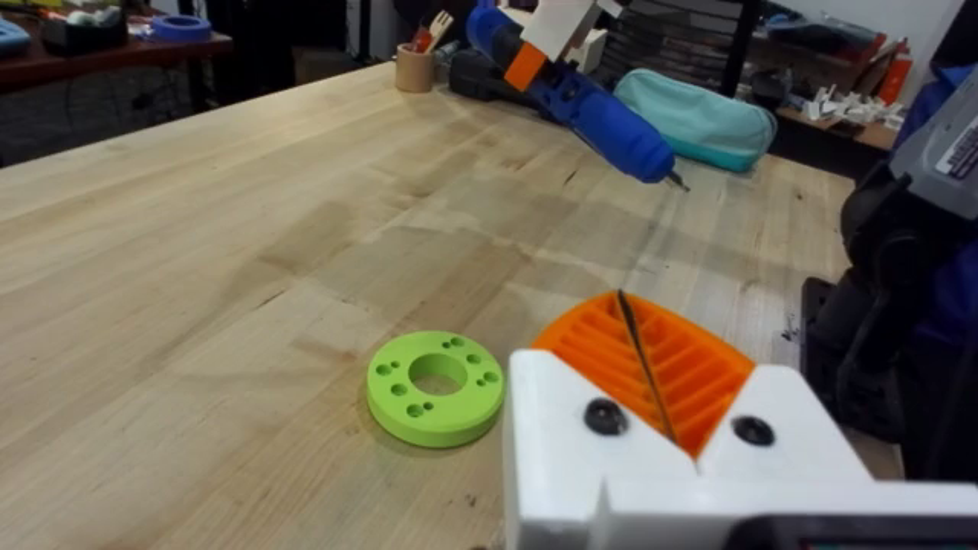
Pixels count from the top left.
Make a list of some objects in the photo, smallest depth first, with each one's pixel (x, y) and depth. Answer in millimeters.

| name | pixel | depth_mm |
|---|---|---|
| green round disc | [425, 388] | 359 |
| teal pencil case | [702, 124] | 773 |
| wooden cup | [414, 72] | 835 |
| blue tape roll | [173, 28] | 1235 |

